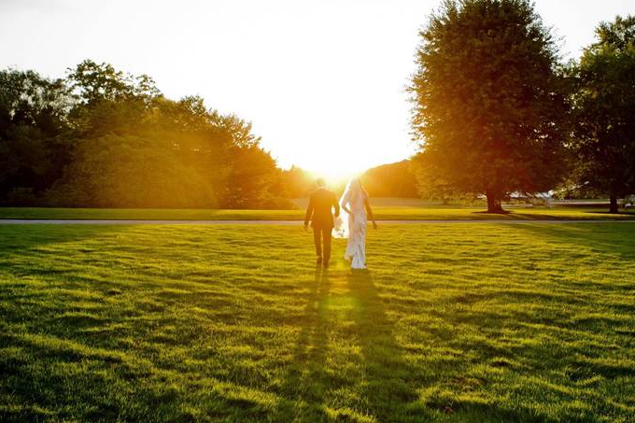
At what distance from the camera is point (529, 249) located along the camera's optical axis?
528 inches

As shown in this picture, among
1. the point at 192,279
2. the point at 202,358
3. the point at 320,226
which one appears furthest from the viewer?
the point at 320,226

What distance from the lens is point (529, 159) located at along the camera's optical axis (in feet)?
89.2

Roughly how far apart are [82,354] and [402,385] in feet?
11.9

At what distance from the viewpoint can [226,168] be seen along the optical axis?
46369 mm

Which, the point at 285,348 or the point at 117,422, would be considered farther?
the point at 285,348

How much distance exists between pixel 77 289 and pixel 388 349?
580 centimetres

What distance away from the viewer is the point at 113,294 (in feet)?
25.5

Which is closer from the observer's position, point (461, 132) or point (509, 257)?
point (509, 257)

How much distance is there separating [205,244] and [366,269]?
5.82 metres

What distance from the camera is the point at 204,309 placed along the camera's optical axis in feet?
23.0

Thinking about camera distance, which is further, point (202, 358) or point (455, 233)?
point (455, 233)

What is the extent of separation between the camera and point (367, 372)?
477 cm

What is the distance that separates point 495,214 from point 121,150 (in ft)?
98.5

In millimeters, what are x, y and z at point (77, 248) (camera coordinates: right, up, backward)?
(-6543, -1023, -12392)

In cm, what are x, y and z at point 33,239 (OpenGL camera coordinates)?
(-858, -85, -1380)

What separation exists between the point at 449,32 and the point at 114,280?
88.7 feet

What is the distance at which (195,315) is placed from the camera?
6.72m

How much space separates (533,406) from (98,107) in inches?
1833

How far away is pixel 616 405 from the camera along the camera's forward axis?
399cm

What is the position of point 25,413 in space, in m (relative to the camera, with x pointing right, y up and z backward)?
(-2.47, -1.71, -3.87)

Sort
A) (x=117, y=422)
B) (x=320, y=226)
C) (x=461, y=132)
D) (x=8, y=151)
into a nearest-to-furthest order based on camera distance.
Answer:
(x=117, y=422) → (x=320, y=226) → (x=461, y=132) → (x=8, y=151)
